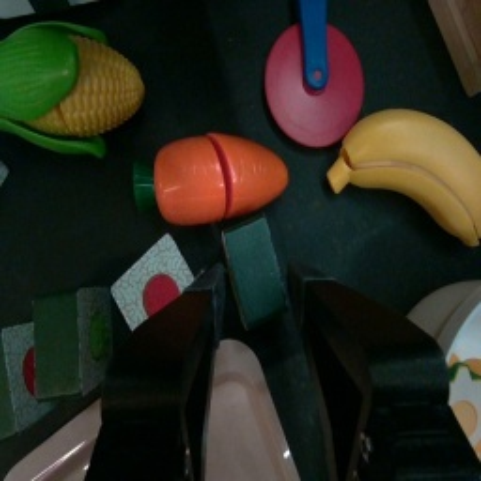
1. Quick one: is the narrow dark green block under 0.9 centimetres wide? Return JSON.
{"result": false}
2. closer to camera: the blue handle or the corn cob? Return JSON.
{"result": "corn cob"}
